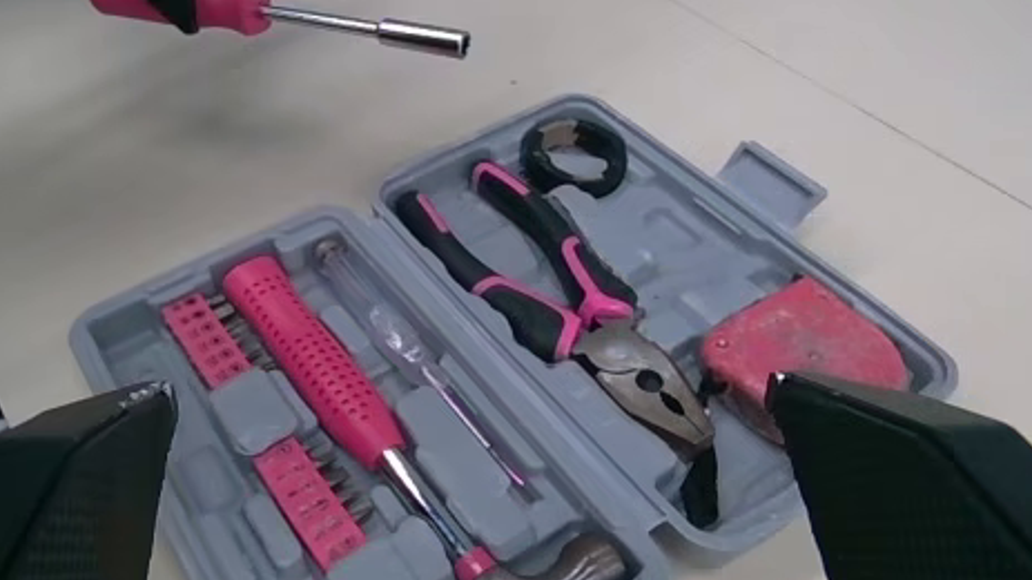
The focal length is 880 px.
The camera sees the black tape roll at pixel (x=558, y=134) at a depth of 40 cm.
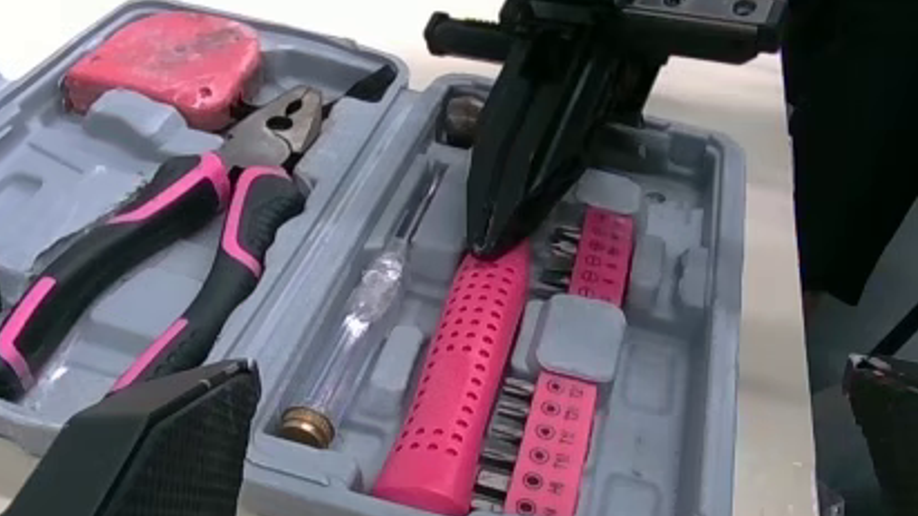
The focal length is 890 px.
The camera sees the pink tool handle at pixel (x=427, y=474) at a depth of 20 cm.
